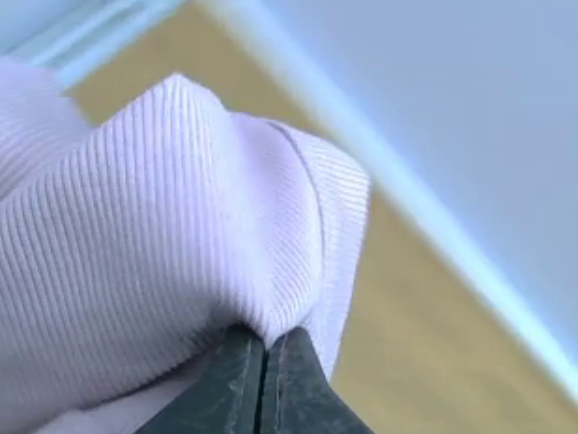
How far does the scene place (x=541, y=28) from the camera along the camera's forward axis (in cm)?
53.3

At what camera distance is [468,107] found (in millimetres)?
604

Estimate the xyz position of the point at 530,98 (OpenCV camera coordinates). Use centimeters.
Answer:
(18.8, -9.2, 57.1)

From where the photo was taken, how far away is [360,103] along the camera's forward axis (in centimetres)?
65.7

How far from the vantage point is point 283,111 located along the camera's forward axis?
2.231 ft

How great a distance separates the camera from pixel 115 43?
61.0 cm

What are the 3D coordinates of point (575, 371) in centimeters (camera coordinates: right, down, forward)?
(29.0, 15.6, 72.7)

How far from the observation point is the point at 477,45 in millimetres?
567

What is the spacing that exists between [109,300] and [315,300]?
3.7cm

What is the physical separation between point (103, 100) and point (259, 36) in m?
0.161

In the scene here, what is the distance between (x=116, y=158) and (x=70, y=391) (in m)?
0.049

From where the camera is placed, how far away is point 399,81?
62.3 cm

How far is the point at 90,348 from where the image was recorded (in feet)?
0.444

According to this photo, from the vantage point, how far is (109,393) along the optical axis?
5.60 inches

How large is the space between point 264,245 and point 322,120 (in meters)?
0.558

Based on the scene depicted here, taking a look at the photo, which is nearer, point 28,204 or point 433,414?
point 28,204

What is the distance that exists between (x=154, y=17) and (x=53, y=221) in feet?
1.807

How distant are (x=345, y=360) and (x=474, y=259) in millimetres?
177

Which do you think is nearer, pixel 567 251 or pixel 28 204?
pixel 28 204

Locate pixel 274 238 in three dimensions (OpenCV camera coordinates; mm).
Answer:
(-3, 4, 140)
